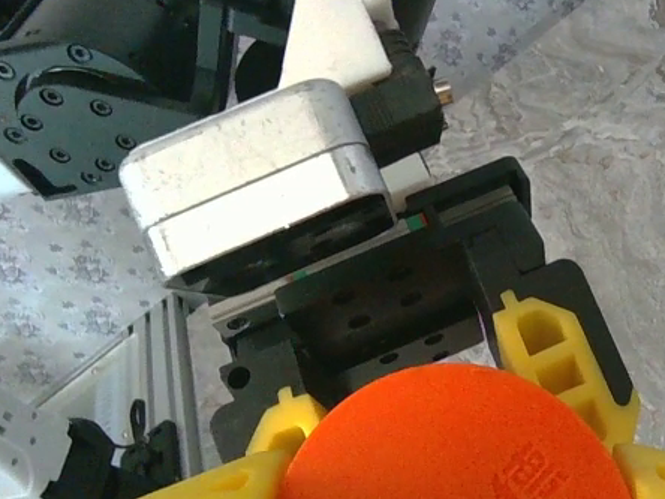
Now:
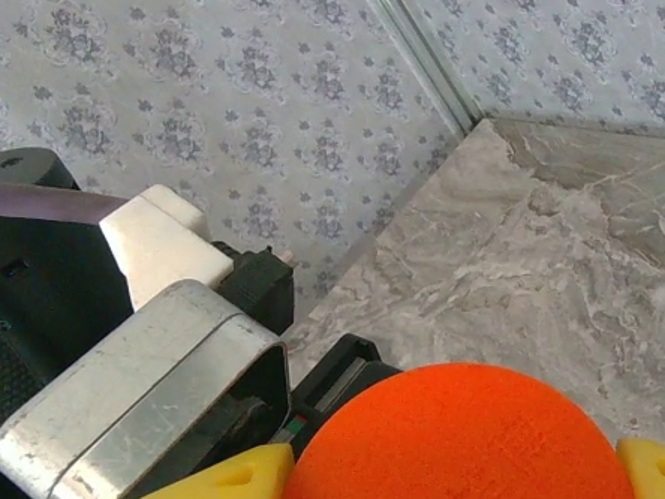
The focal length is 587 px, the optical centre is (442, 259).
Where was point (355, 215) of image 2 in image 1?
[477, 45]
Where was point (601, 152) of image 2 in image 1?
out of view
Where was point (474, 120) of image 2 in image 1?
out of view
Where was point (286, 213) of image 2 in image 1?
hidden
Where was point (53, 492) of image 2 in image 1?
moved
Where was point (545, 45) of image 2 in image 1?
out of view
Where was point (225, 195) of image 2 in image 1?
hidden
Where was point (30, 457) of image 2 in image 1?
moved
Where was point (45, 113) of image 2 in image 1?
out of view
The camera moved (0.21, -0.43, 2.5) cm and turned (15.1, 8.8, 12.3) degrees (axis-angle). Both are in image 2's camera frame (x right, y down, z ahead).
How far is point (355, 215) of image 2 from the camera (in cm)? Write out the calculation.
Same point in image 1: (477, 45)
Lens distortion: small
Without the rotation = (477, 45) rotated by (-15.1, -8.8, -12.3) degrees = (359, 214)
Shift in x = 359 - 355 = 4 px, too small to triangulate
Depth ~ 77.3 cm
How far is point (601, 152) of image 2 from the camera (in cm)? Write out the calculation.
Same point in image 1: out of view, so can't triangulate
Depth ~ 60.9 cm
